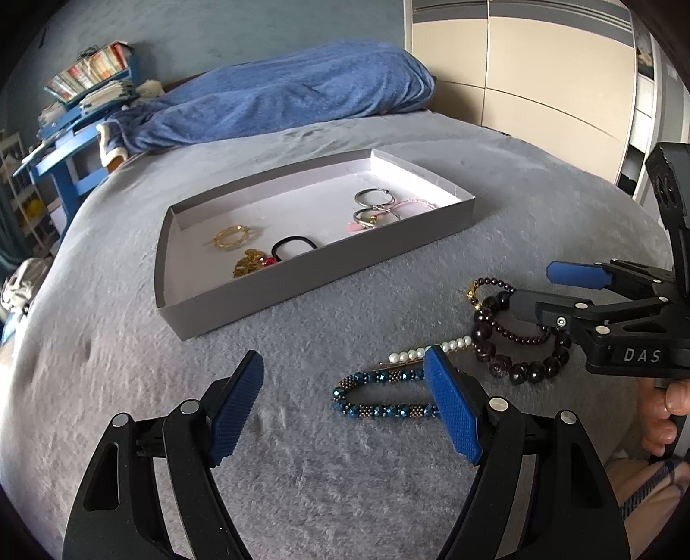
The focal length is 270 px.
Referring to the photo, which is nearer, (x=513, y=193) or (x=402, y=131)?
(x=513, y=193)

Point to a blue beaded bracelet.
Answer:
[379,394]

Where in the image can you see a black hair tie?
[293, 247]

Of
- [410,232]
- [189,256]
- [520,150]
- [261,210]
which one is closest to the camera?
[410,232]

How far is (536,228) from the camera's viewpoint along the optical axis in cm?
25.8

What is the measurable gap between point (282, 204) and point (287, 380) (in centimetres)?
22.1

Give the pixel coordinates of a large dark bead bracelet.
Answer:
[530,366]

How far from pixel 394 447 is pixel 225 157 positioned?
0.627 metres

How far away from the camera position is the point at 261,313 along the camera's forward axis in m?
0.182

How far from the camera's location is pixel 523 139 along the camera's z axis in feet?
3.351

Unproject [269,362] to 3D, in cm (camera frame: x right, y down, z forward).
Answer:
(-4.6, 4.7, 15.3)

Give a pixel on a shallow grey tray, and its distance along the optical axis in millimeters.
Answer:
(327,262), 184 millimeters

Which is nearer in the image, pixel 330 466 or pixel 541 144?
pixel 330 466

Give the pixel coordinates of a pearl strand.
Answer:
(412, 355)

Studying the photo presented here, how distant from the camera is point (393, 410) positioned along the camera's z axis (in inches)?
4.90

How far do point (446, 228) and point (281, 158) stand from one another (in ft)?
1.220

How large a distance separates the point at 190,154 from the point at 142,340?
69.0 cm

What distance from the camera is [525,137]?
1.004 meters

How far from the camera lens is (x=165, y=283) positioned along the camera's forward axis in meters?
0.174

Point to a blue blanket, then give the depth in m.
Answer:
[285,99], 0.783 m

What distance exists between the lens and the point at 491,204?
30.0 cm

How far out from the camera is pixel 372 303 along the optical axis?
18.5 cm

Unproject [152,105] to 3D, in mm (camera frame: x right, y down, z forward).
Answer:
(-871, -813, 746)
